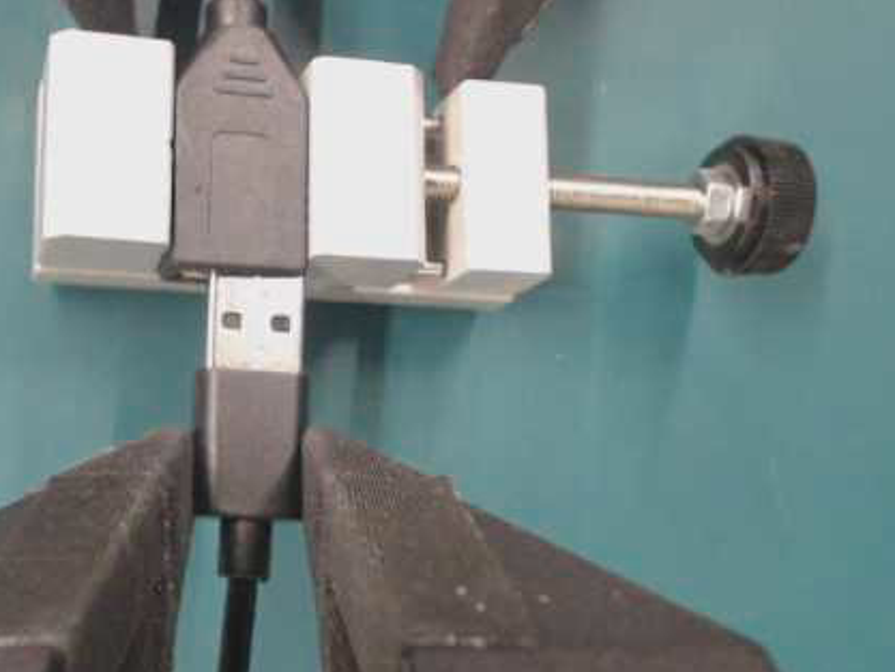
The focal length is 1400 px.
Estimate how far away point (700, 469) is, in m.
0.212
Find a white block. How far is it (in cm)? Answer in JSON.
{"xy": [104, 129], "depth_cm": 16.9}
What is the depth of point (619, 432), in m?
0.208
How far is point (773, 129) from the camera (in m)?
0.216
